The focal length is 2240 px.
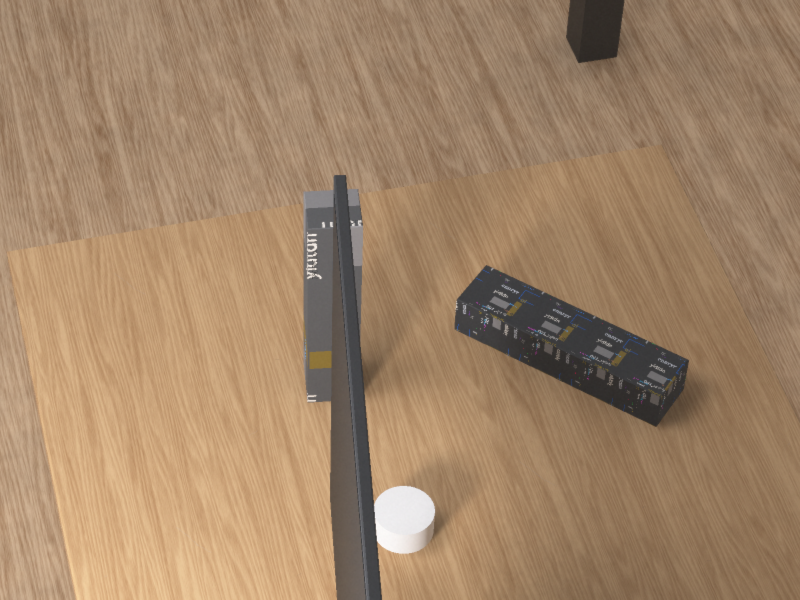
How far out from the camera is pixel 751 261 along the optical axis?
317.7 centimetres

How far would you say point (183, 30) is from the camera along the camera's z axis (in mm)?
3480

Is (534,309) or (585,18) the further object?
(585,18)

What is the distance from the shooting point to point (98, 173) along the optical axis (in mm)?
3258

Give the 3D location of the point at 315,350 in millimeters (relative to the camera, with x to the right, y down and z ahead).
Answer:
(-69, 41, 1825)

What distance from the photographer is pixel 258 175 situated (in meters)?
3.27

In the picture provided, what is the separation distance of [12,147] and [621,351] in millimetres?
1630

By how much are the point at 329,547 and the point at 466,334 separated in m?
0.26

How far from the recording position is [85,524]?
1780 mm

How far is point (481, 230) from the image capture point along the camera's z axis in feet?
6.62

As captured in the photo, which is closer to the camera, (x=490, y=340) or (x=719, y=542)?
(x=719, y=542)

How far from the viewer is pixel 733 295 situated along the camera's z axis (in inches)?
77.63

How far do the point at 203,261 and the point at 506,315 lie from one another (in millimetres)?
282

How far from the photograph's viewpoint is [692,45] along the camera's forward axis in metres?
3.49

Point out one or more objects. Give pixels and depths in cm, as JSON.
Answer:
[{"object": "box", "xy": [571, 345], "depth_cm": 187.3}]

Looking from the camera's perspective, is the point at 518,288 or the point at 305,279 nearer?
the point at 305,279

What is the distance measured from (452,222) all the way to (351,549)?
690 millimetres

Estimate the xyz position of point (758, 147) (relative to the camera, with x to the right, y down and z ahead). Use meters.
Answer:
(0.535, -0.227, 3.339)
